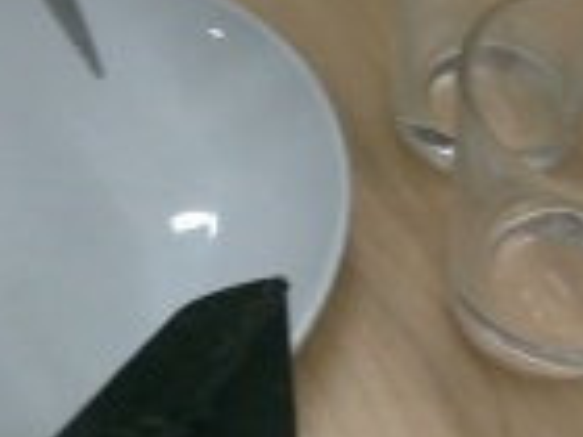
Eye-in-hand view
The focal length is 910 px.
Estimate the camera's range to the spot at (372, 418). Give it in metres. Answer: Around 0.24 metres.
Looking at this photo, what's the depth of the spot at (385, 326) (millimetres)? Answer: Around 258 millimetres.
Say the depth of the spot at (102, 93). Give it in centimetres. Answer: Around 31 centimetres.
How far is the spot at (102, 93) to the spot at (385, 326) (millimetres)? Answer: Around 120 millimetres.
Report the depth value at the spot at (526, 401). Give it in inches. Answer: Around 9 inches.
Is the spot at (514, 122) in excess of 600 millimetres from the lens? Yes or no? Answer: No.
